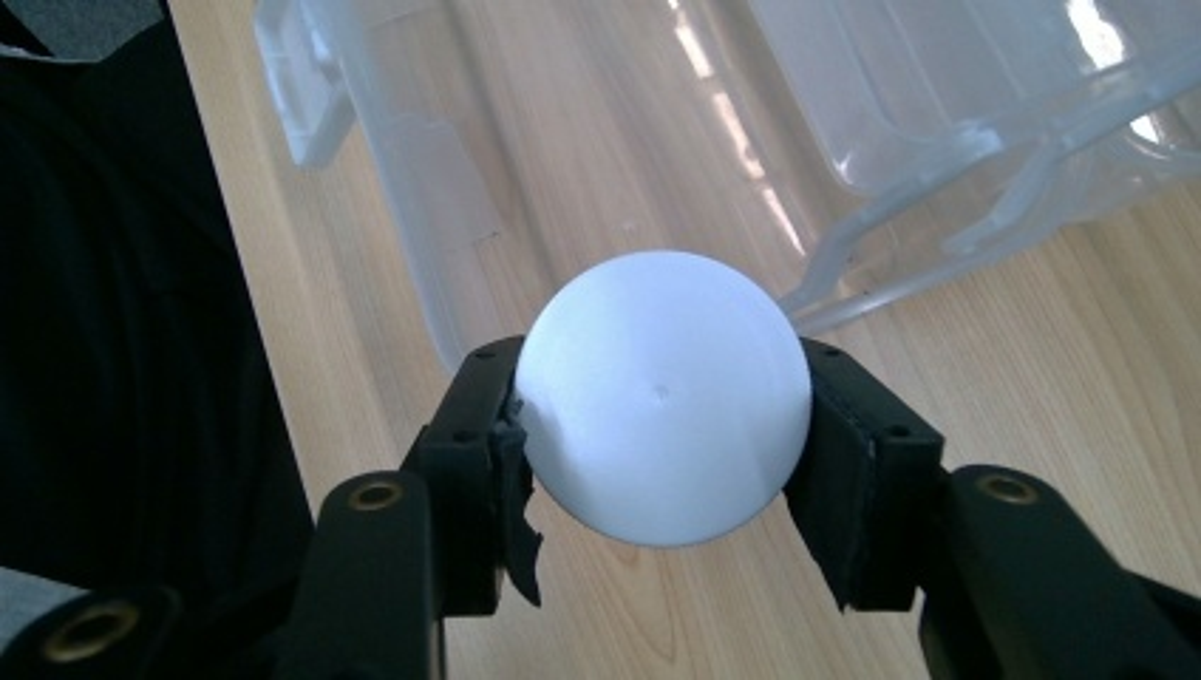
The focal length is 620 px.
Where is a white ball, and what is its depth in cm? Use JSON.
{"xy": [664, 392], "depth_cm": 7.2}
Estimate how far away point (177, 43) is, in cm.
39.7
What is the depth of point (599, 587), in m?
0.247
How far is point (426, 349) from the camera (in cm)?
26.6
